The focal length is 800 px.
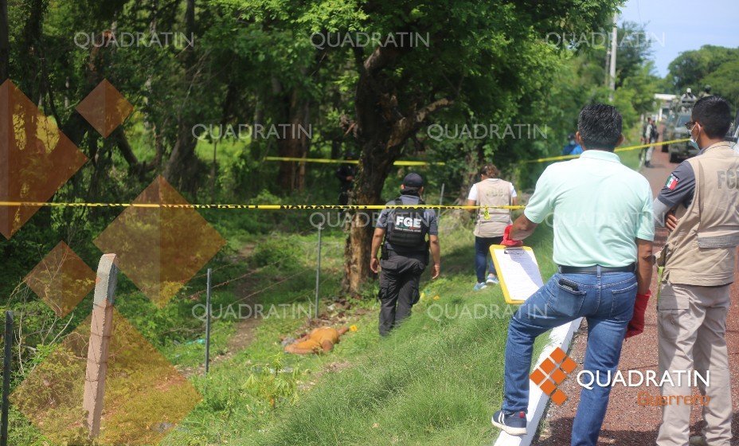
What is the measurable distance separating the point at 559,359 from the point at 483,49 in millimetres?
7804

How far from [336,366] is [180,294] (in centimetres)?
462

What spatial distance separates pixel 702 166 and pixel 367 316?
26.1 ft

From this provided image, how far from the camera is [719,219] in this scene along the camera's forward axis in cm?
435

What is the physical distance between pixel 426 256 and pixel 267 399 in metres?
2.59

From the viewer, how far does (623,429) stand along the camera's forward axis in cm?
500

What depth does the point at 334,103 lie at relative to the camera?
2309cm

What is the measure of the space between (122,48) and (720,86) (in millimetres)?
12373

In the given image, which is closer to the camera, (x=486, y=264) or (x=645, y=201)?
(x=645, y=201)

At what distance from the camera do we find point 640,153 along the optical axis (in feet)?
95.9

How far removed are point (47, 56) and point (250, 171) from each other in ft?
36.3

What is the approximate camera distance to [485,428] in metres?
4.79

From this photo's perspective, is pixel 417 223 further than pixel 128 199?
No

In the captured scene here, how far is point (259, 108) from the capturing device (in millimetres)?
22578

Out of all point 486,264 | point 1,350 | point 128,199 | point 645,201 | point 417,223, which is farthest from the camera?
point 128,199

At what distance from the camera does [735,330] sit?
23.9 ft

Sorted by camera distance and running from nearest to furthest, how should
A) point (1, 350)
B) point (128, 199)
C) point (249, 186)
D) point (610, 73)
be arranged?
1. point (1, 350)
2. point (128, 199)
3. point (249, 186)
4. point (610, 73)

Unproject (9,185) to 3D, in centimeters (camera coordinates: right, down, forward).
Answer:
(-504, -52, 1118)

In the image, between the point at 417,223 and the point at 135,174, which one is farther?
the point at 135,174

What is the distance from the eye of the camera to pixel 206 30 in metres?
15.9

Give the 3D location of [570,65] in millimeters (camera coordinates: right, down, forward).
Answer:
(6529, -5107, 25891)

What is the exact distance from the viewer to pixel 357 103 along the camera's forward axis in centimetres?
1280

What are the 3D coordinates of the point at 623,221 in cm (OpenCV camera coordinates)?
(129, -1, 404)
